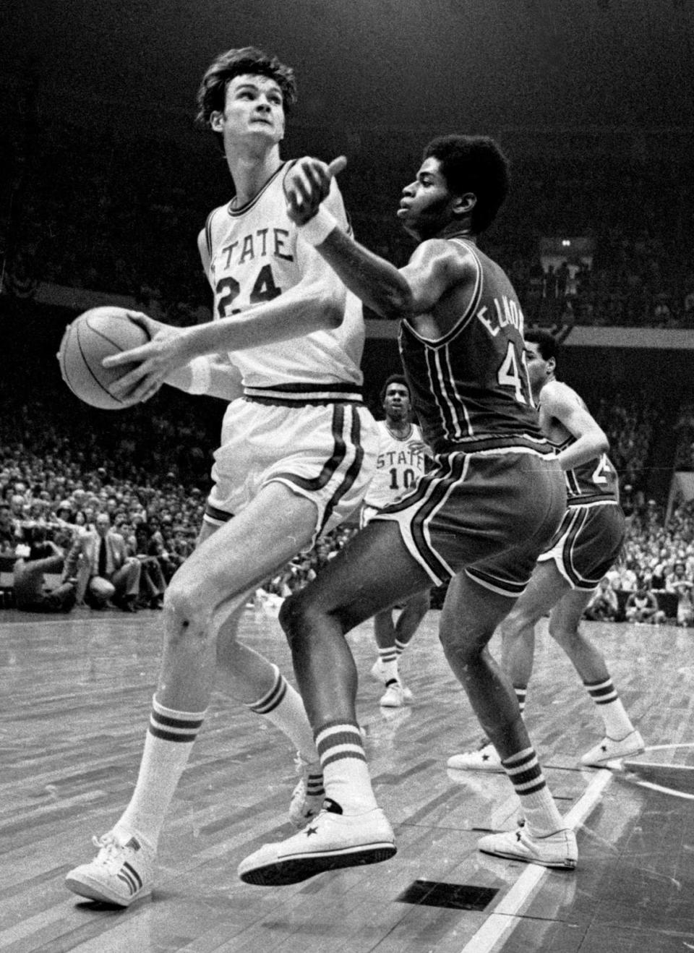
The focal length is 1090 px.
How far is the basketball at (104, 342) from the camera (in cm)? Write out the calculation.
Edges: (104, 307), (104, 410)
Real size ≈ 27.5 cm
Apparent size = 410 − 307 = 103 px
Distance = focal length × real size / apparent size = 1090 × 27.5 / 103 = 291.0 cm
